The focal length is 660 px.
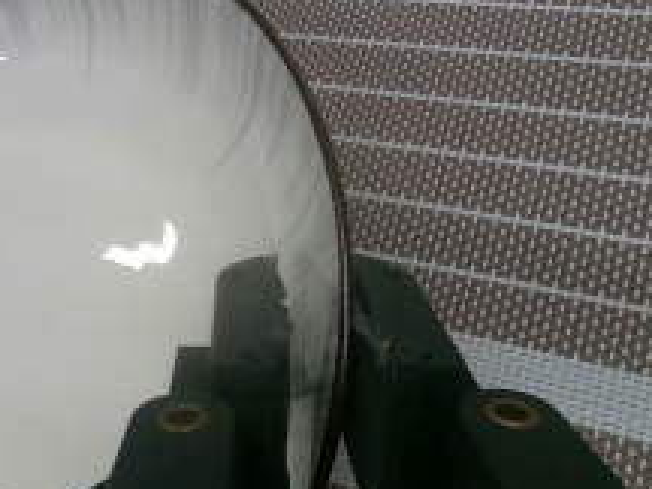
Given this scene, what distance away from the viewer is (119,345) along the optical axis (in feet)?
0.417

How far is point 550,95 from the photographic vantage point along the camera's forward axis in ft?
0.463

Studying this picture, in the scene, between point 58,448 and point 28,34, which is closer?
point 58,448

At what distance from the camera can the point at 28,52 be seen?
6.43 inches

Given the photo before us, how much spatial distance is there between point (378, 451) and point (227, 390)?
0.019 meters

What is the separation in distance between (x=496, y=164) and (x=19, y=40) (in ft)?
0.399

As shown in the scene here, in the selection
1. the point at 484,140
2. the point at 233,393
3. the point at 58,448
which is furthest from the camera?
the point at 484,140

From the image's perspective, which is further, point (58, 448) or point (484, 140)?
point (484, 140)

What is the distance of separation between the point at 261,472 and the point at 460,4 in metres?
0.119

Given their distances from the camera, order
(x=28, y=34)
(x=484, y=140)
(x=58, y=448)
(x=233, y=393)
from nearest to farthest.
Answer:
(x=233, y=393)
(x=58, y=448)
(x=484, y=140)
(x=28, y=34)

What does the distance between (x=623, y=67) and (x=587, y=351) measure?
0.194 ft

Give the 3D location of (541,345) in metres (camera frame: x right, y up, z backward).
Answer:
(0.038, -0.018, -0.123)

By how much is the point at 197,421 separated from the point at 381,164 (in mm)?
85

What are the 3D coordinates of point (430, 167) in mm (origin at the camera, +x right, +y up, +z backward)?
(21, 16, -140)

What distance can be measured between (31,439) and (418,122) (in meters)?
0.104

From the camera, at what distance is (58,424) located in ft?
0.401

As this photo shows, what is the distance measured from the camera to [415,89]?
0.485ft

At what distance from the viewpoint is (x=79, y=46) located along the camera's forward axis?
160 mm

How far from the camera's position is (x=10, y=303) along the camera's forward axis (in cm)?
14.7

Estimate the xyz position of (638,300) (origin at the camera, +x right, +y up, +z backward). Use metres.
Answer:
(0.055, -0.010, -0.124)

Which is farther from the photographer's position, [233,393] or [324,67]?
[324,67]

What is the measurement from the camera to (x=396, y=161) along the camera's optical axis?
14.2 cm

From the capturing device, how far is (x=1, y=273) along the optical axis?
153mm
